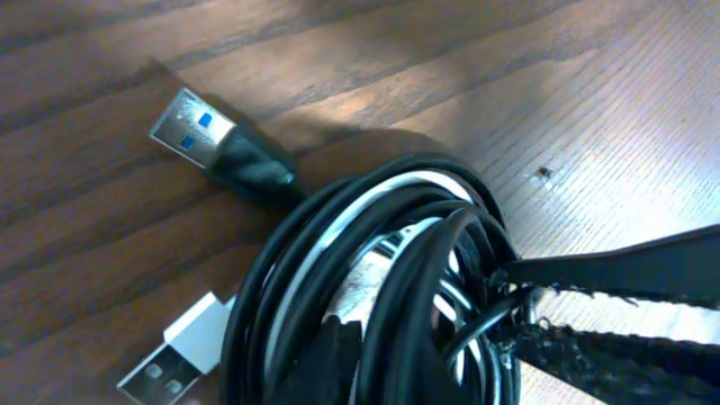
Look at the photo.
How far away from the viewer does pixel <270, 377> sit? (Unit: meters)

I'd say 0.079 meters.

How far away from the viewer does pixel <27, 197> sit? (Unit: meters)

I'd say 0.069 meters.

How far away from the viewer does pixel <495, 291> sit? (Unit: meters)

I'd say 0.106 meters.

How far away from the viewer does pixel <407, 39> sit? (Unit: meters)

I'd say 0.109 meters.

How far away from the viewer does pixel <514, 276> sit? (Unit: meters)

I'd say 0.101 meters.

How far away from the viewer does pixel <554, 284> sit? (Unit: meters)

I'd say 0.094 meters.

